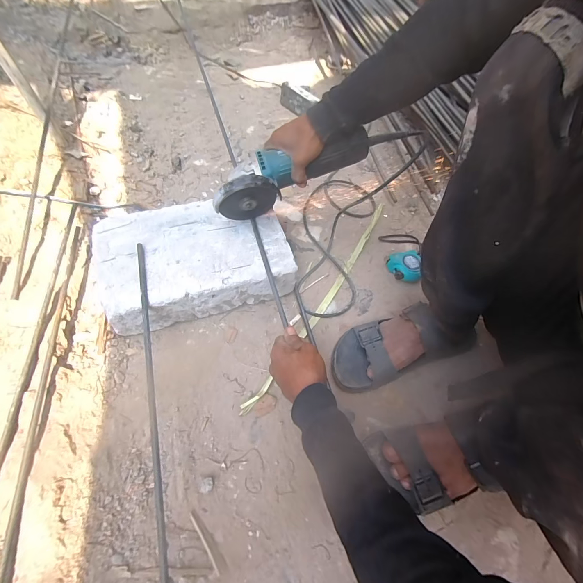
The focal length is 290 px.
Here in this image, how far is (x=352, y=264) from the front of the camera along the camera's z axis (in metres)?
0.632

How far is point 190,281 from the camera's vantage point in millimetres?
474

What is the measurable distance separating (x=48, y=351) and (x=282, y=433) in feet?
1.240

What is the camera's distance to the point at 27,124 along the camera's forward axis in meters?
0.709

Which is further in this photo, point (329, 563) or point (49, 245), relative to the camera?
point (49, 245)

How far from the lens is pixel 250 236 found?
527 millimetres

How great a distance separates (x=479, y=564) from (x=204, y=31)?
5.227ft

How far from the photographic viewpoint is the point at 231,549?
391 millimetres

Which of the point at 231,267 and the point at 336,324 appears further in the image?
the point at 336,324

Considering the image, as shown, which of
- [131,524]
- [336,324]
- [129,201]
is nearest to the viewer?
[131,524]

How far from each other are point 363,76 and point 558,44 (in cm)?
23.5

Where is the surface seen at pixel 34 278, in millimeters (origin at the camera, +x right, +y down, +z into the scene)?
(-462, -22, 525)

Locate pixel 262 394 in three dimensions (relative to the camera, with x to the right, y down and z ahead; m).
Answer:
(-0.048, 0.169, 0.481)

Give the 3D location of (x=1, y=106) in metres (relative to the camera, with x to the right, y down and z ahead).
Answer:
(-0.723, -0.461, 0.728)

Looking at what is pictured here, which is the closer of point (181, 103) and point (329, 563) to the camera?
point (329, 563)

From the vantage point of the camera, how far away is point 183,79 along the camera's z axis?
3.179ft

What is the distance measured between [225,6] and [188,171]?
0.837m

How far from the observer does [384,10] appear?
95.1 centimetres

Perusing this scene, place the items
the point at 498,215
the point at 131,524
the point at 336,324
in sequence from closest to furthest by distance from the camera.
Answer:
the point at 498,215
the point at 131,524
the point at 336,324

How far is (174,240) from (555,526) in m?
0.546

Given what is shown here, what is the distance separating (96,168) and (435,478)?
945mm

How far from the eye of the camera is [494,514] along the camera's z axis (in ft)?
1.411

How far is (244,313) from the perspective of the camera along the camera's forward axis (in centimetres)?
56.1
